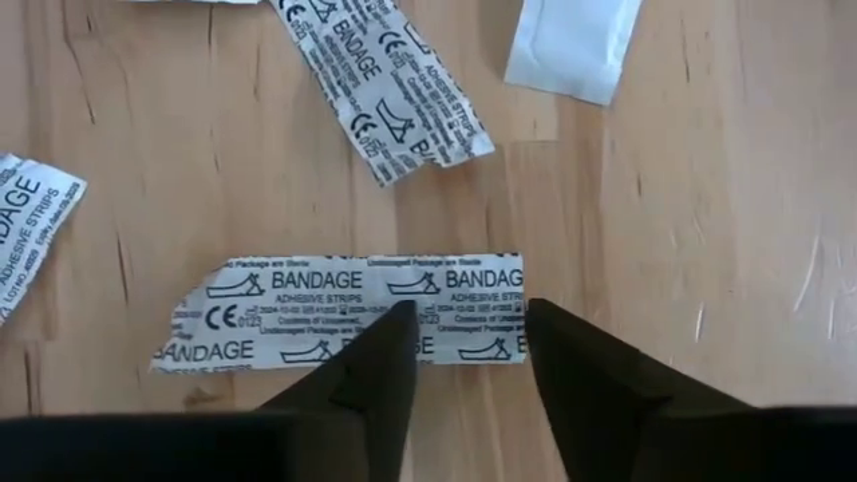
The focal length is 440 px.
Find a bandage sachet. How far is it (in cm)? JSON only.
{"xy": [342, 326], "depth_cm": 9.7}
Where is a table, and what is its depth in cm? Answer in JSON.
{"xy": [670, 241], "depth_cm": 10.1}
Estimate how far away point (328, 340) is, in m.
0.10
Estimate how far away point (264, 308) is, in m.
0.10
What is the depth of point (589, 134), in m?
0.10
